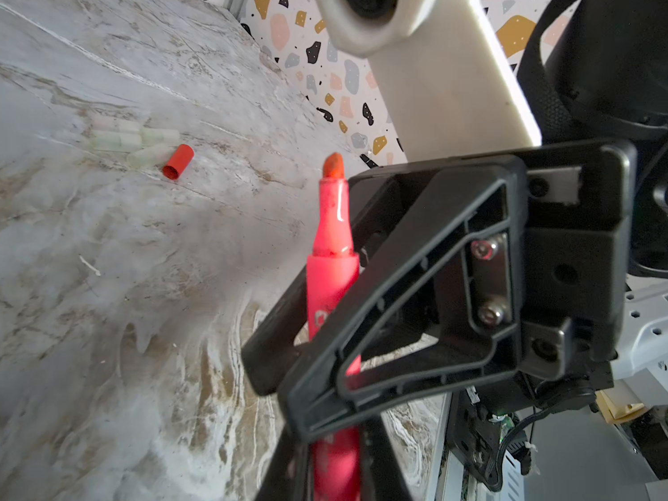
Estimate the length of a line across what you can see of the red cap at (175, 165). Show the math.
Real size ≈ 3.8 cm
Edge pixels: (167, 177), (190, 146)
Size in pixels = √((190 - 167)² + (177 - 146)²) = 39 px
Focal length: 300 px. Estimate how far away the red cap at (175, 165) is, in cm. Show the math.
Distance = focal length × real size / size in pixels = 300 × 3.8 / 39 = 29.2 cm
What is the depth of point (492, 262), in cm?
9.1
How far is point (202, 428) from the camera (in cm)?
19.5
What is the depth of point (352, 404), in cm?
7.7
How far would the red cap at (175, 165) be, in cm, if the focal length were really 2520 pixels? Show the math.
Distance = focal length × real size / size in pixels = 2520 × 3.8 / 39 = 245.5 cm
